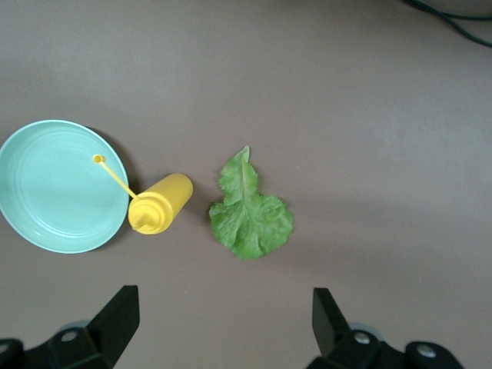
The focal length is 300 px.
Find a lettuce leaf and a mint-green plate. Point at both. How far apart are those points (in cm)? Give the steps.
Lettuce leaf: pixel (251, 223), depth ≈ 45.1 cm
Mint-green plate: pixel (60, 199), depth ≈ 45.2 cm
Difference in the image plane ≈ 29.5 cm
Depth difference = 45.2 - 45.1 = 0.1 cm
Straight-line distance = sqrt(difference in the image plane^2 + depth difference^2) = sqrt(29.5^2 + 0.1^2) = 29.5 cm
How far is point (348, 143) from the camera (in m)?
0.438
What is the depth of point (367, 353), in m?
0.096
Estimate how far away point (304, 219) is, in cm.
45.9
